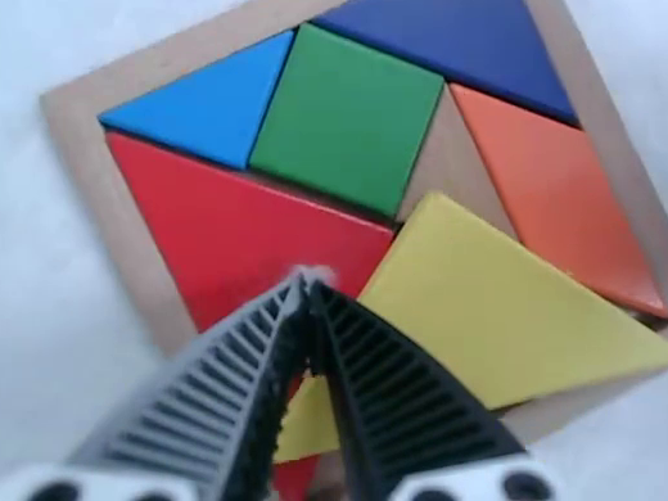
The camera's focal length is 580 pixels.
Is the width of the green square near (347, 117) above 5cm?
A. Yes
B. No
B
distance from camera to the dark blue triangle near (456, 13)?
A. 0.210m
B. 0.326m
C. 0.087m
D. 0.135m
D
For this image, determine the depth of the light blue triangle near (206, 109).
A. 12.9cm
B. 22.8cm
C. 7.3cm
A
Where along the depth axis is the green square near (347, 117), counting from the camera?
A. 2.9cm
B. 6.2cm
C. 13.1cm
C
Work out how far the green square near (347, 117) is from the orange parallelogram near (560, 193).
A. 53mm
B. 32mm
A
